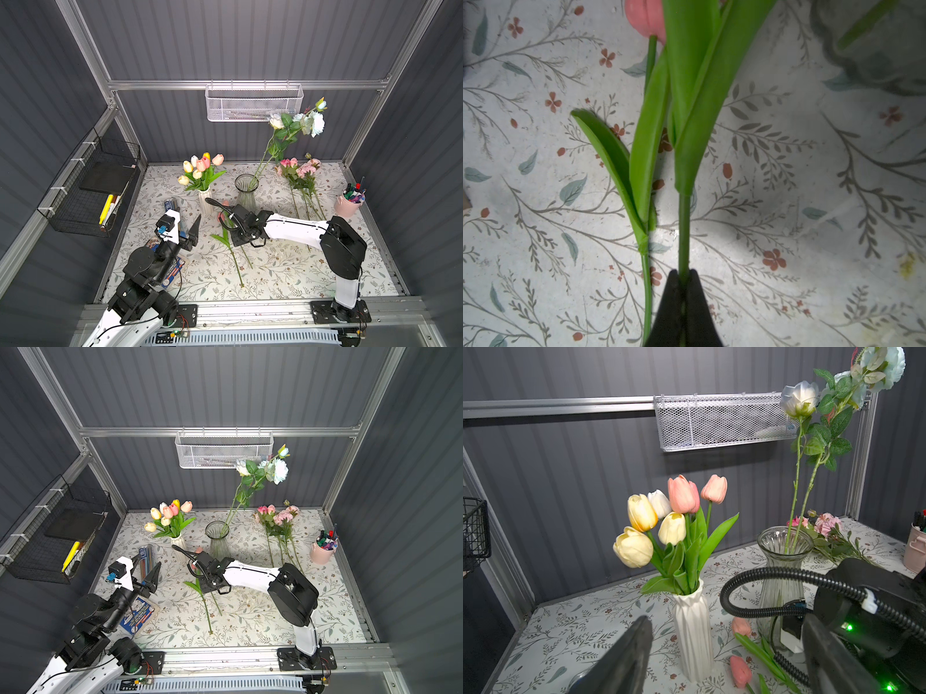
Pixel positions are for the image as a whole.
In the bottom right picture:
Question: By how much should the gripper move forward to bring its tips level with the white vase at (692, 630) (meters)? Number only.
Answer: 0.155

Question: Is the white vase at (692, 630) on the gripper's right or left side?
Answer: left

